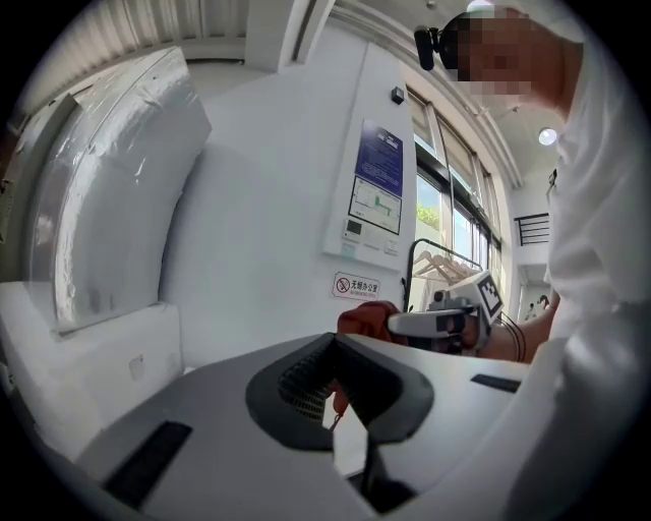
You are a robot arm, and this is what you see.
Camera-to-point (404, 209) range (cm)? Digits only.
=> 77.5
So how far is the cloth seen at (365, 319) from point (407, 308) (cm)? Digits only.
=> 69.9
